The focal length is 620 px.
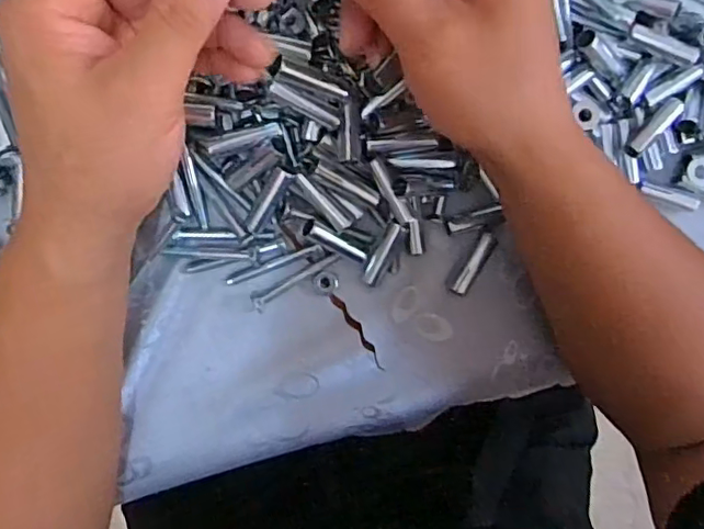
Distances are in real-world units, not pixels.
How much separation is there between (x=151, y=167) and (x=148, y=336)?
0.444 feet

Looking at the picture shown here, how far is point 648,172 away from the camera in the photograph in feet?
1.216

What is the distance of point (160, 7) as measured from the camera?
222mm

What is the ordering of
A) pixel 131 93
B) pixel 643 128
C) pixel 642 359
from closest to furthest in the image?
pixel 131 93
pixel 642 359
pixel 643 128

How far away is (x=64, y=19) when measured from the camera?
216mm

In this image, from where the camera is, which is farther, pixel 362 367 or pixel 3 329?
pixel 362 367

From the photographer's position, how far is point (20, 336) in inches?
9.89

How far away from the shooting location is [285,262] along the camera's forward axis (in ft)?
1.143

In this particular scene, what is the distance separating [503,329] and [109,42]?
0.259 metres

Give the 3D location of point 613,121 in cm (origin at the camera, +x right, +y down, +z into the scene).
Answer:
(15.3, -8.4, 36.2)

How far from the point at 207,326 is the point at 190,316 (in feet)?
0.036

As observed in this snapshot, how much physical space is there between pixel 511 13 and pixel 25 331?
0.230 meters

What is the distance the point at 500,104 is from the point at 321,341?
169 mm

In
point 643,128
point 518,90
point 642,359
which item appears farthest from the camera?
point 643,128

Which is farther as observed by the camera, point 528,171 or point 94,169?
point 528,171

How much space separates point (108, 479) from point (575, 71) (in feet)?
1.081

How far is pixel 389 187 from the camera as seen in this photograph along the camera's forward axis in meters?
0.330

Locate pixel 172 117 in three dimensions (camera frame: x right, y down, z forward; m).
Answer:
(-0.067, -0.055, 0.233)

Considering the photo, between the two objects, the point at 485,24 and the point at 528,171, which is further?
the point at 528,171

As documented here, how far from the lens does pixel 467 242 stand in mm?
362

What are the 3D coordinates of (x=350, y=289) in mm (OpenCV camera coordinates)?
(-1, 14, 353)

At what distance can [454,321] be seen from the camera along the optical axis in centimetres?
36.2

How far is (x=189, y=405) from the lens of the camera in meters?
0.345
